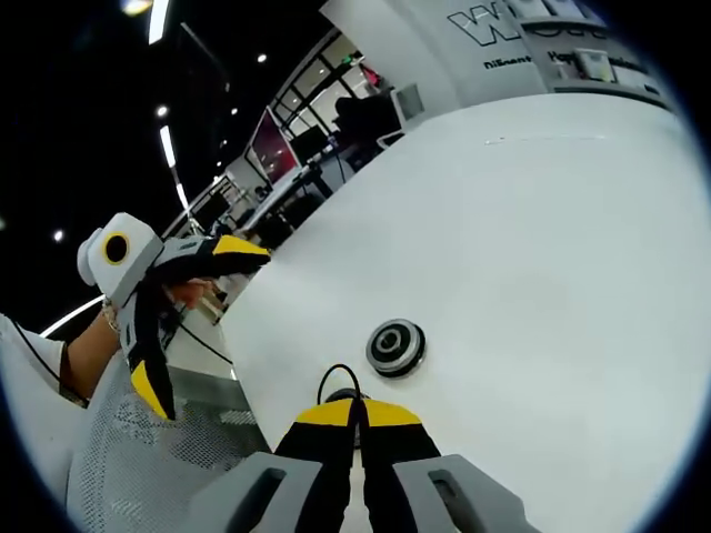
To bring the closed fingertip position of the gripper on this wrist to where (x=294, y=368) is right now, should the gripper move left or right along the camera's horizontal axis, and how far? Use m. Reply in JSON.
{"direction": "left", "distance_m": 0.071}

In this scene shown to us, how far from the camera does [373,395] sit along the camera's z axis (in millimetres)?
161

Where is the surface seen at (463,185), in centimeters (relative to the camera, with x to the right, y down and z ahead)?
(15.0, -13.8, 29.1)

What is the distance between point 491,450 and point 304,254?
421mm

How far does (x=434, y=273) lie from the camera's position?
0.21 m

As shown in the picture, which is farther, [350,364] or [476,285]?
[350,364]

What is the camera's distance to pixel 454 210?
263mm

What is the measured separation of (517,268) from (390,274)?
0.427ft

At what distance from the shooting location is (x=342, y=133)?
1861 millimetres

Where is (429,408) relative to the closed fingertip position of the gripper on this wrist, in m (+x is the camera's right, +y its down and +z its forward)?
(0.042, 0.019, 0.005)

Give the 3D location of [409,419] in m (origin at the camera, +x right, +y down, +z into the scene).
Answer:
(0.020, 0.054, 0.081)

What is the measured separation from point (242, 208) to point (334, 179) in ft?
8.39

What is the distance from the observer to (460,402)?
0.12 meters

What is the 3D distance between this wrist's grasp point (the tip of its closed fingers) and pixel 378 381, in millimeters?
45

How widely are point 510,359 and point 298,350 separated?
0.688ft

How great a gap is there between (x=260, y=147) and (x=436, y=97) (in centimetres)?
157.9

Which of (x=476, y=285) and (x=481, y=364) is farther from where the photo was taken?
(x=476, y=285)

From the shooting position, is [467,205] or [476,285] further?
[467,205]

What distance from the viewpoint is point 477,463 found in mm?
88

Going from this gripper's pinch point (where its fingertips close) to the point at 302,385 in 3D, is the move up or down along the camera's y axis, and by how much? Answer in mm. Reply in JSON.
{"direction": "down", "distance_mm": 38}

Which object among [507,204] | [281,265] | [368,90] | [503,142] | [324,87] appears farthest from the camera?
[324,87]

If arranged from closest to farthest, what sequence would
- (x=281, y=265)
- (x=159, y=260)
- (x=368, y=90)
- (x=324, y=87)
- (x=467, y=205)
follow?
(x=159, y=260)
(x=467, y=205)
(x=281, y=265)
(x=368, y=90)
(x=324, y=87)

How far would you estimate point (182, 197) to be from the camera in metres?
3.49

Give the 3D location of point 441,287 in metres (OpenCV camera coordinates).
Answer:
(0.073, 0.004, 0.197)

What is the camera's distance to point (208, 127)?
2.51m

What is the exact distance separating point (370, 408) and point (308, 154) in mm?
2633

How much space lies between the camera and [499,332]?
137 millimetres
